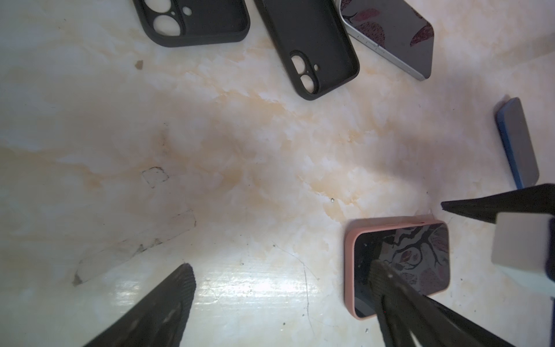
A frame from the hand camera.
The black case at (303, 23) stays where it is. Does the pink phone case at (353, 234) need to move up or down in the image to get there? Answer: up
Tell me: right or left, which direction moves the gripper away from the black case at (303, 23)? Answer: left
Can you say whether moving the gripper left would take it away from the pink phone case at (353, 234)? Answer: Yes
